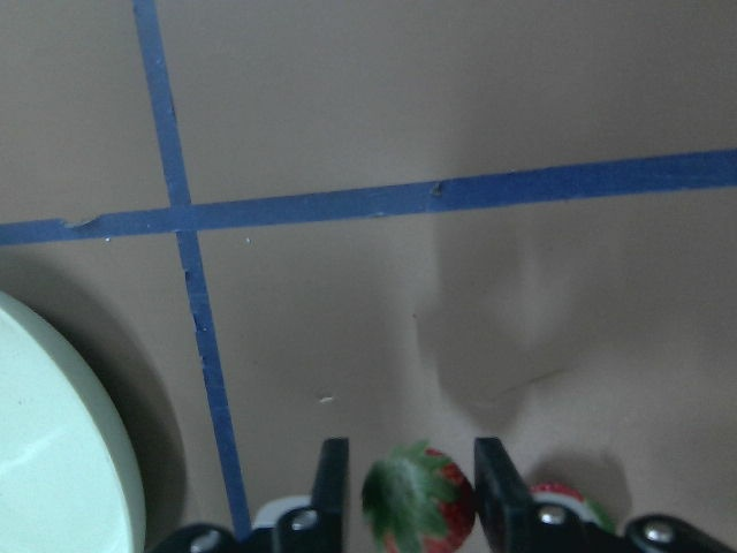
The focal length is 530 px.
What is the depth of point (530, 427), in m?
0.178
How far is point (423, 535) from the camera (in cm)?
13.7
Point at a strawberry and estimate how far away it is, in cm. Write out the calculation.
Position in the image: (416, 494)
Opposite edges: (362, 497), (472, 497)
Span in pixels = 472 − 362 = 110 px
True span ≈ 3.0 cm
Distance from the camera = focal length × true span ÷ span in pixels = 530 × 3.0 ÷ 110 = 14.5 cm
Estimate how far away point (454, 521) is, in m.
0.139
